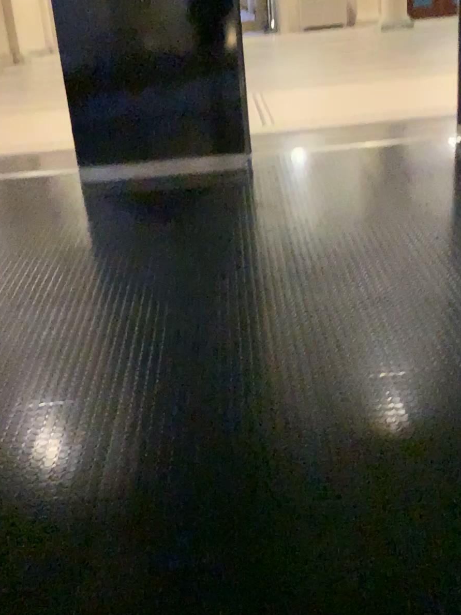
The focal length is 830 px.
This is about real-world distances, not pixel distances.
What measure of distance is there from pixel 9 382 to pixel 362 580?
1.43 meters

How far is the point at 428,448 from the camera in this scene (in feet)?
7.19

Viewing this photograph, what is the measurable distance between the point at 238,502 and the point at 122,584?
14.4 inches

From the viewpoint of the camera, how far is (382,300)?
3123mm

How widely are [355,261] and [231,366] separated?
3.48 feet

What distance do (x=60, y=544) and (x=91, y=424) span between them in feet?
1.73

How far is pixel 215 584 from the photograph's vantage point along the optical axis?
5.83ft

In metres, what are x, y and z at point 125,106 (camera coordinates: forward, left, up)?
(4.96, 0.62, 1.20)

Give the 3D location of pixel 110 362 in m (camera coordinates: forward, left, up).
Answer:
(2.77, 0.40, -0.19)

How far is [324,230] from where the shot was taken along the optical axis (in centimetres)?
390

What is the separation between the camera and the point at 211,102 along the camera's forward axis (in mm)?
4893

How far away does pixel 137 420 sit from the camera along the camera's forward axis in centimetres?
242

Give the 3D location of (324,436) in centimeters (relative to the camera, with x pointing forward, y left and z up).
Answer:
(228, -26, -36)

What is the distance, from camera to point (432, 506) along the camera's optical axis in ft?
6.39

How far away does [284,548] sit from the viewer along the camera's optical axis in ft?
6.07

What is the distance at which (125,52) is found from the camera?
4833 millimetres
